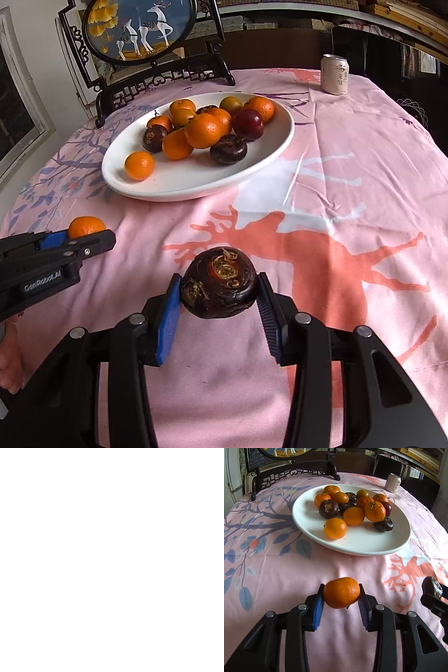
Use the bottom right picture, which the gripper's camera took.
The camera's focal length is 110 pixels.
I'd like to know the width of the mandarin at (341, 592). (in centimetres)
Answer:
3.5 centimetres, roughly.
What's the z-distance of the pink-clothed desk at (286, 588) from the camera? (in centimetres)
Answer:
13.3 centimetres from the camera.
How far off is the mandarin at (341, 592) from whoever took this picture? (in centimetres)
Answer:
9.3 centimetres.
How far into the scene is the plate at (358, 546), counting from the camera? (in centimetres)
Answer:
18.0 centimetres.
